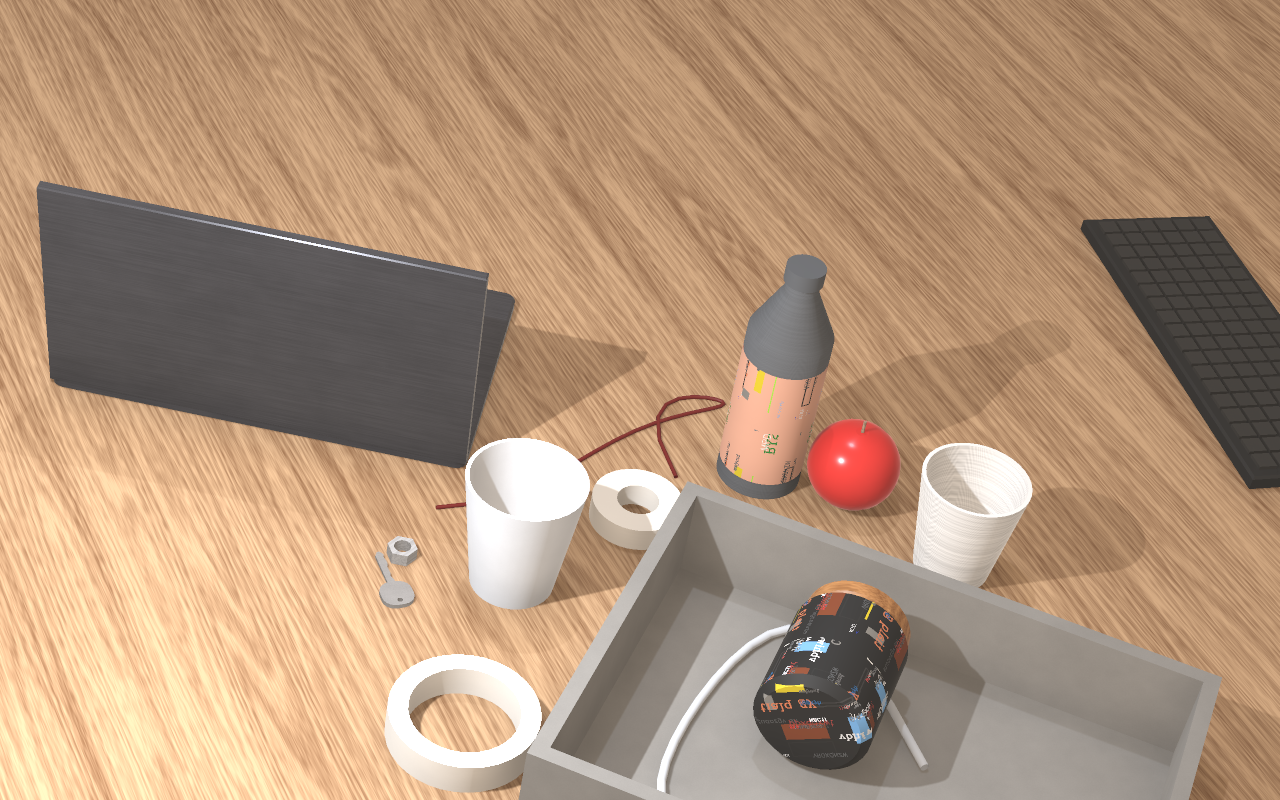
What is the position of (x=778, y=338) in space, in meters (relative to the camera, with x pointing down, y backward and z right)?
(-0.045, -1.805, 0.102)

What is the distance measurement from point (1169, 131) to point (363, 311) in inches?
39.18

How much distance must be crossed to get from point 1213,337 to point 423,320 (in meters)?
0.752

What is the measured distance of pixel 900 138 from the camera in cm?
233.0

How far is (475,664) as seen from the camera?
1.676 metres

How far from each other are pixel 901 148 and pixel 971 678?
70.0 cm

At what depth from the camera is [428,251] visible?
207.6cm

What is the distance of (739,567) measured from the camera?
1793 millimetres

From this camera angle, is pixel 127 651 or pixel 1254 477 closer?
pixel 127 651

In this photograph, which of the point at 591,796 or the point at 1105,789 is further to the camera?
the point at 1105,789

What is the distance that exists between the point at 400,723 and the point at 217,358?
1.140ft

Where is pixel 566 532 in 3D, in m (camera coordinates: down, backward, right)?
(0.093, -1.716, -0.051)

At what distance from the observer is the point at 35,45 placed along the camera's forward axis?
7.312ft

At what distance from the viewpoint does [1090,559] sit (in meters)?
1.897

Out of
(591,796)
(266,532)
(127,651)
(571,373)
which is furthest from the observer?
(571,373)

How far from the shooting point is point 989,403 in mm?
2031

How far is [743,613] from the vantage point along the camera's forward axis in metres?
1.787

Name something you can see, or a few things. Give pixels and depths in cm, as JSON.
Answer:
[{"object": "bottle", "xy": [778, 386], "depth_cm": 182.3}]
